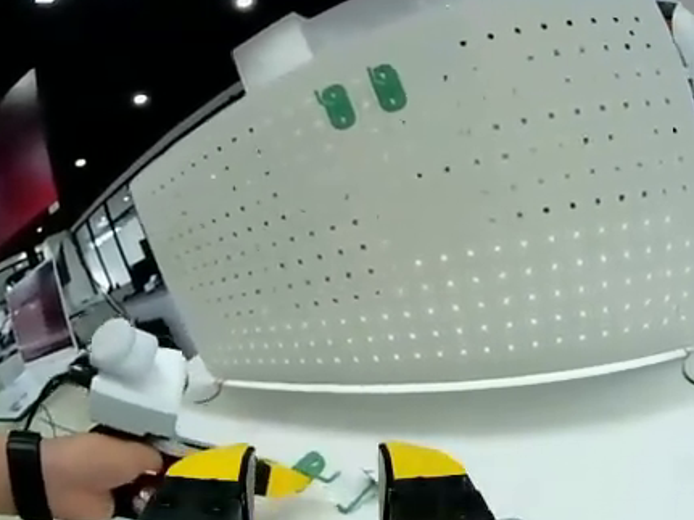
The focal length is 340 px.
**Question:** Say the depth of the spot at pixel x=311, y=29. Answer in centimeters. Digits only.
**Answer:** 246.7

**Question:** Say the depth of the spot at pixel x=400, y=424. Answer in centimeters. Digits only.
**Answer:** 32.5

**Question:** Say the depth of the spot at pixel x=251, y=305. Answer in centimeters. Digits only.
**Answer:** 42.8

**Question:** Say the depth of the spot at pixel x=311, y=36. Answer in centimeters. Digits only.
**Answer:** 243.3

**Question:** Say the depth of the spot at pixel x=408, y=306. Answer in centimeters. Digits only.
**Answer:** 34.2

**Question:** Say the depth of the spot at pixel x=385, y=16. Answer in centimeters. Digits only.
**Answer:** 227.8

